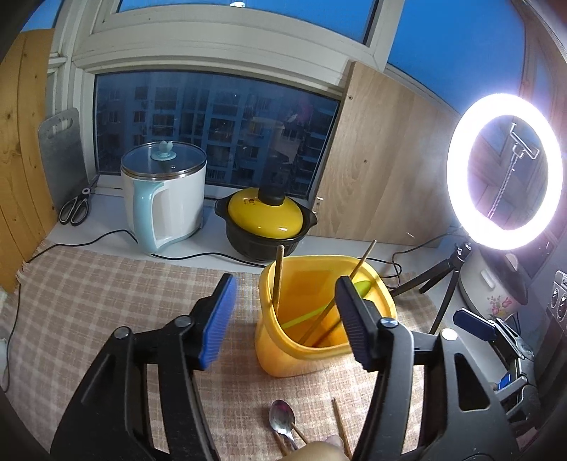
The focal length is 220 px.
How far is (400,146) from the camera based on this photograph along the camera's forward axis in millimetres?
440

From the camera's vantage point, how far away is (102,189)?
432 mm

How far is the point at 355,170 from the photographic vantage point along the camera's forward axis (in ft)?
1.495

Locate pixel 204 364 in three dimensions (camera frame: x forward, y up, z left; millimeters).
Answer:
(63, -50, 28)

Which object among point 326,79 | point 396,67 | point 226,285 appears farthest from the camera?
point 396,67

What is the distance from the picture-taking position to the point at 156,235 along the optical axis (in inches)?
12.96

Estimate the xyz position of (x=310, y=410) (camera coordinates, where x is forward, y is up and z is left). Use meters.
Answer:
(0.208, -0.245, -0.035)

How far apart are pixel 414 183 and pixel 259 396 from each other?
574 mm

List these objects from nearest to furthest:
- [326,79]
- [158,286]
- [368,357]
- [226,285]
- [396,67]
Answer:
1. [368,357]
2. [226,285]
3. [158,286]
4. [326,79]
5. [396,67]

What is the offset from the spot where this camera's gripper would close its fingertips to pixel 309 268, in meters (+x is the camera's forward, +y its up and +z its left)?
(0.123, -0.018, -0.031)

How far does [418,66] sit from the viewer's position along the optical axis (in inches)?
15.51

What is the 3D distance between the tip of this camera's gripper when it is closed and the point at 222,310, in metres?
0.048

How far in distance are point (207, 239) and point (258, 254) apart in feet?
0.375

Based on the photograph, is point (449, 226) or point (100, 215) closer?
point (100, 215)

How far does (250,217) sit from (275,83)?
306 mm

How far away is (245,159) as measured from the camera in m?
0.520

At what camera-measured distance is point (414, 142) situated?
437mm

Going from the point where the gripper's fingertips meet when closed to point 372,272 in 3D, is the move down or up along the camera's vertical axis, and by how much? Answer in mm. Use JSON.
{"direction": "down", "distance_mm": 25}

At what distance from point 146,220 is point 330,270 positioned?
271 millimetres

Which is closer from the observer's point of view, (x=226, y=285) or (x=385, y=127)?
(x=226, y=285)

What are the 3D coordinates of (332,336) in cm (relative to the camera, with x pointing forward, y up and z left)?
(29.6, -17.1, -7.4)

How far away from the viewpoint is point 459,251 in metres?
0.290

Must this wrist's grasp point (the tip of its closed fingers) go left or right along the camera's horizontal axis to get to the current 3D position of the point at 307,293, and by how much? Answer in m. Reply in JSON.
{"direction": "right", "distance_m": 0.031}

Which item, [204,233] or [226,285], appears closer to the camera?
[226,285]

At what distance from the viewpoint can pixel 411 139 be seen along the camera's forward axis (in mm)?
432

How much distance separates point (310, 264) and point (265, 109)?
376 millimetres

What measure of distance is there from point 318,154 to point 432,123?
1.052 ft
